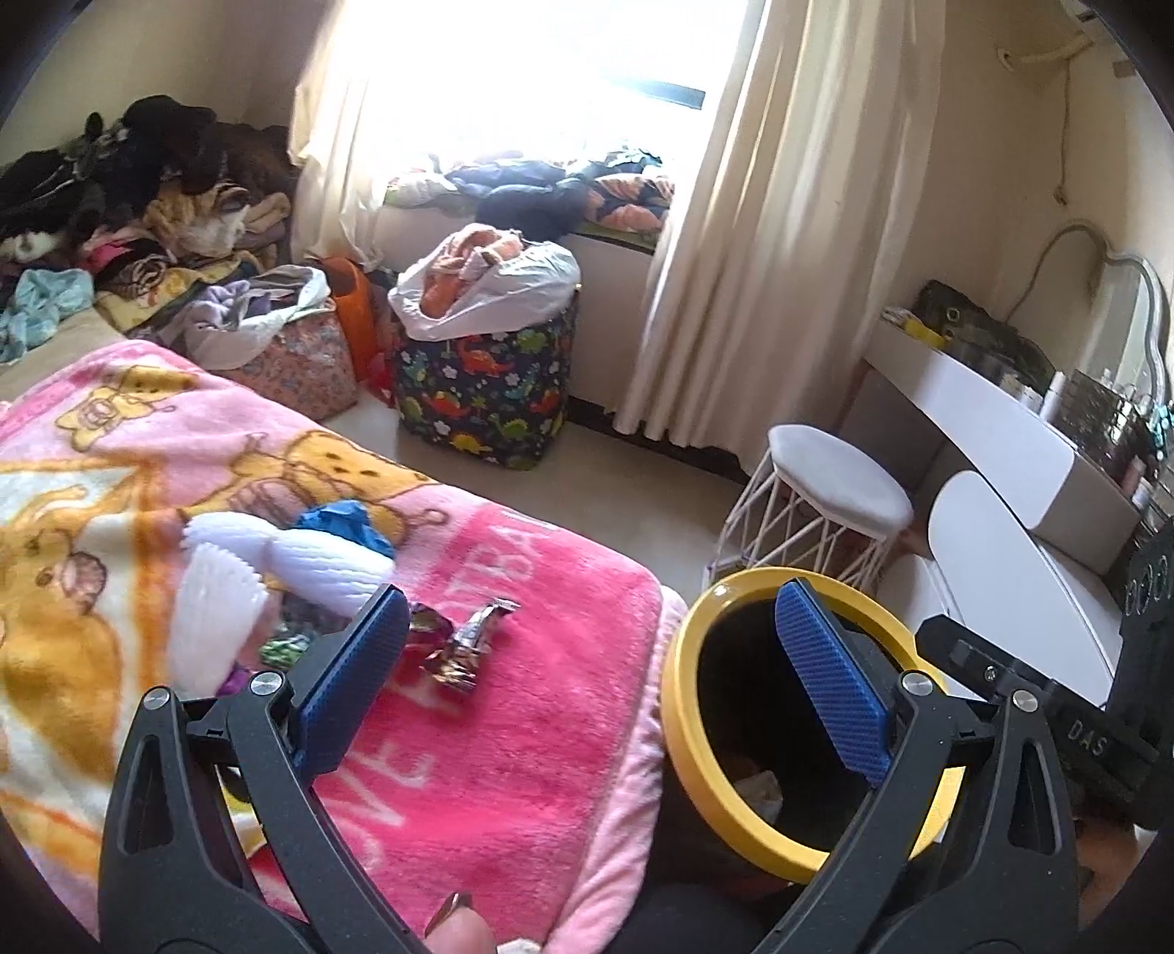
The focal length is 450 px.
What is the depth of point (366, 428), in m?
1.28
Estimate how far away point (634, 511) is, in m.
1.27
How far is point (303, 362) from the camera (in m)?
1.10
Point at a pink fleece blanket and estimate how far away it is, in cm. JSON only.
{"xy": [519, 793], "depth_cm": 18.9}
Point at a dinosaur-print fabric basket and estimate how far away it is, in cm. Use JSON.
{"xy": [486, 395], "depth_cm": 112.5}
